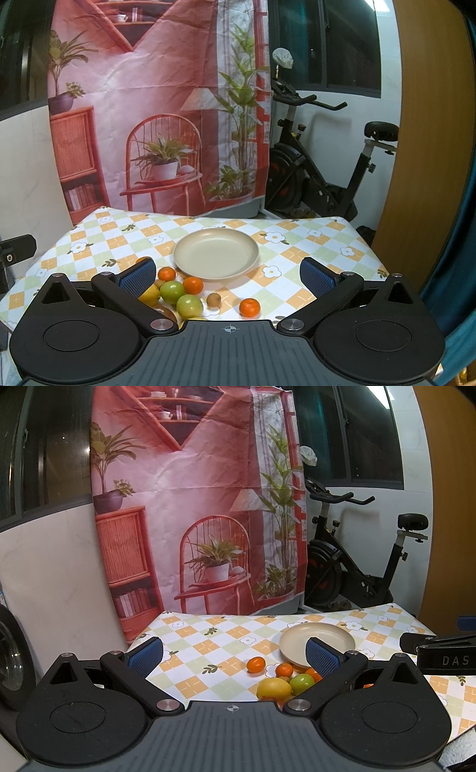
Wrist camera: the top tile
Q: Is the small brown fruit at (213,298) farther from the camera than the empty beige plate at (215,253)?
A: nope
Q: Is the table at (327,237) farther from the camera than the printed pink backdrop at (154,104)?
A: nope
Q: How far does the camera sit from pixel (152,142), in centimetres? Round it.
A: 100
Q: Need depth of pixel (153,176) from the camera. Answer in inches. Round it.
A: 42
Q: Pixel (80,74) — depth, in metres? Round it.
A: 0.66
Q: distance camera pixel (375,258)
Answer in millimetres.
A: 484
